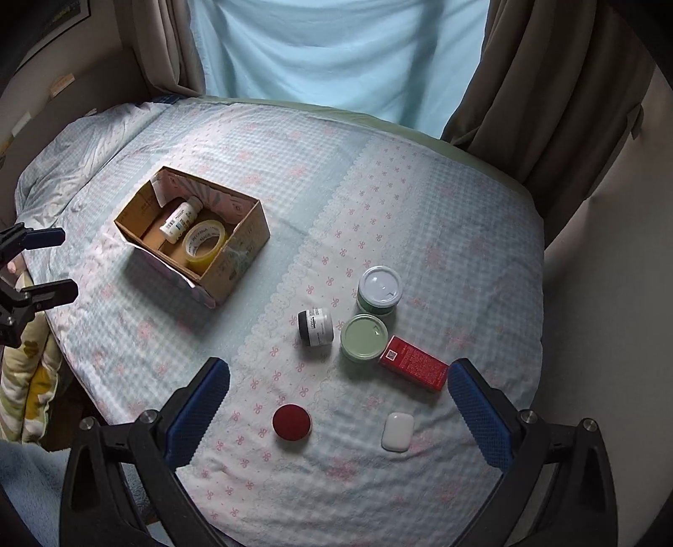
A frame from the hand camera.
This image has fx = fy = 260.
**Question:** Under 0.57m from the camera, the surface at 234,335? Reply YES or NO.
**Answer:** YES.

**Question:** At what distance from the camera does the surface at 476,111 appear?
**Answer:** Around 0.520m.

**Question:** please estimate depth for the surface at 451,82
**Answer:** Around 0.604m.

**Question:** Depth check: is the surface at 414,372 in front of the surface at 320,203 from the camera's point of view? Reply YES or NO.
**Answer:** YES.

**Question:** Is the surface at 555,314 more in the foreground than the surface at 531,386? Reply YES or NO.
**Answer:** NO.

